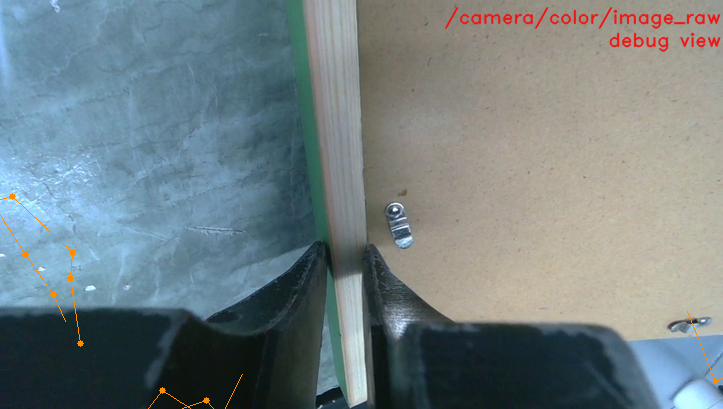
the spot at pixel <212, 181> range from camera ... 12.7 centimeters
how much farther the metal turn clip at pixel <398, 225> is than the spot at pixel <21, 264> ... 5.8 centimeters
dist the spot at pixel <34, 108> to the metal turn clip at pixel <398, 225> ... 13.4 centimeters
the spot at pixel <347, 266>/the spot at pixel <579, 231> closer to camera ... the spot at pixel <347, 266>
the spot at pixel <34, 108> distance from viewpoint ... 9.8 centimeters
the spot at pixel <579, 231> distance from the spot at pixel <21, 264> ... 25.3 centimeters
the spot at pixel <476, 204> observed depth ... 18.4 centimeters
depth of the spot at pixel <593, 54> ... 15.3 centimeters
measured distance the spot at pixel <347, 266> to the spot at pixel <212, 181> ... 6.0 centimeters
